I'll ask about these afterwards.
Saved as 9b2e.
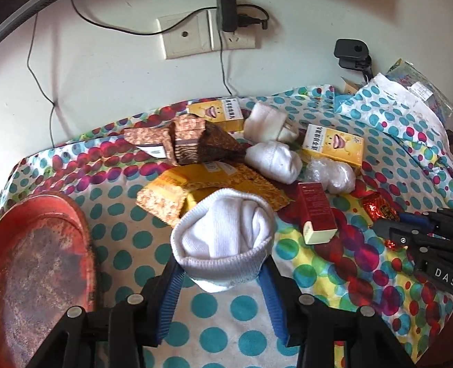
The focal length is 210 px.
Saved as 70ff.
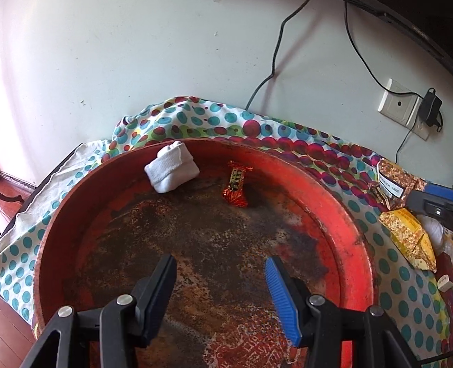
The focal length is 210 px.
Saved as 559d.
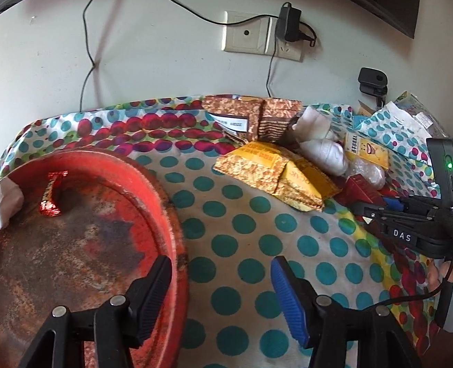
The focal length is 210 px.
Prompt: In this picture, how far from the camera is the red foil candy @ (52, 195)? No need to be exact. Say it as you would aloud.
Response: seven inches

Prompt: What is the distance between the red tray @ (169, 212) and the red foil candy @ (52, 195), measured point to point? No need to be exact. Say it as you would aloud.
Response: six inches

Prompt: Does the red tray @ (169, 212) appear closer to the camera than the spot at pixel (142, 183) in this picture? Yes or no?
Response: yes

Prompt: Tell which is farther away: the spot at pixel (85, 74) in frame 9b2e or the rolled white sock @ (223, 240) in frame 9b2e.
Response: the spot at pixel (85, 74) in frame 9b2e

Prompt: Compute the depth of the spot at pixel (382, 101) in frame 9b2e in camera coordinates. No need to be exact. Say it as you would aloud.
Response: fourteen inches

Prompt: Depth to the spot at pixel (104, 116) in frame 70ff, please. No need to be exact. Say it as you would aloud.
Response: twenty inches

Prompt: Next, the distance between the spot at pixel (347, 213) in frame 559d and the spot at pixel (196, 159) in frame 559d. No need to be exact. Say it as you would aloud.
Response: eight inches

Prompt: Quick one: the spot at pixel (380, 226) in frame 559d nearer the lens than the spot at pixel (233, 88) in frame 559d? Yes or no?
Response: yes

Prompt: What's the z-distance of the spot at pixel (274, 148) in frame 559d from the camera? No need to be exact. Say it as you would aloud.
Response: eight inches

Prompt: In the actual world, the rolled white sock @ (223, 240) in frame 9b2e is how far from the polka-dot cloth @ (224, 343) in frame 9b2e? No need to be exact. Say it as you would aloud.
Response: five inches

